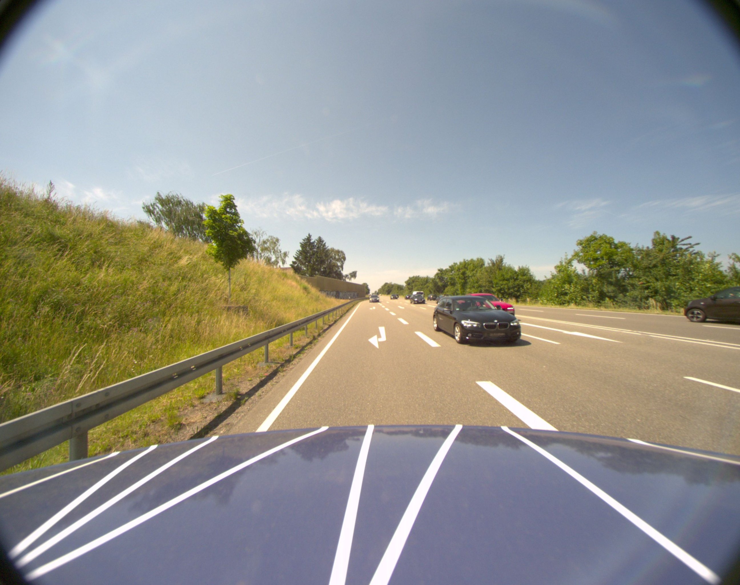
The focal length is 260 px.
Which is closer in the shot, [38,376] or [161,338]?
[38,376]

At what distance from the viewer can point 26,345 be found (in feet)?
17.0

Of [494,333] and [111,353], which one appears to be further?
[494,333]

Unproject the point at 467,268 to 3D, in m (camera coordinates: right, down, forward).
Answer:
(20.65, -5.83, 56.00)

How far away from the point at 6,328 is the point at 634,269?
3238 centimetres

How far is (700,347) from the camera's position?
705 cm

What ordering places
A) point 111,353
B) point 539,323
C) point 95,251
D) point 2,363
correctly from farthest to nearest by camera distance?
point 539,323 → point 95,251 → point 111,353 → point 2,363

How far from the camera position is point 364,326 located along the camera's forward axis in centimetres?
1360

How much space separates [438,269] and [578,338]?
71559 millimetres

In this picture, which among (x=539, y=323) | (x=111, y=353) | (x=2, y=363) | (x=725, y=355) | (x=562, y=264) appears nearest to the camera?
(x=2, y=363)

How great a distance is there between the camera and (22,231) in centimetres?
740

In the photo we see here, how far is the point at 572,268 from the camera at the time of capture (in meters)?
27.0

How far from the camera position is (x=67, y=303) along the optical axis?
6.45m

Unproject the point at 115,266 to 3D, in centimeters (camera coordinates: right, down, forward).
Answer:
(-901, -103, 916)

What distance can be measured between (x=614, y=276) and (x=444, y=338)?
2189 cm

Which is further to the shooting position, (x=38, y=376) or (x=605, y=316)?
(x=605, y=316)

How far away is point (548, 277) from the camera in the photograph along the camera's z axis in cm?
2869

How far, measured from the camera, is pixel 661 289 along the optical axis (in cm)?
1846

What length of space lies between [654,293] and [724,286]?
15.1 ft

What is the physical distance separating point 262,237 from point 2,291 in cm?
5349

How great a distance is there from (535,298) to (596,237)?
39.1 feet

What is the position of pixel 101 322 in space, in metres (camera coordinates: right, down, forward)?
(-6.80, 0.69, 6.55)

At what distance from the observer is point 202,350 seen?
746 centimetres
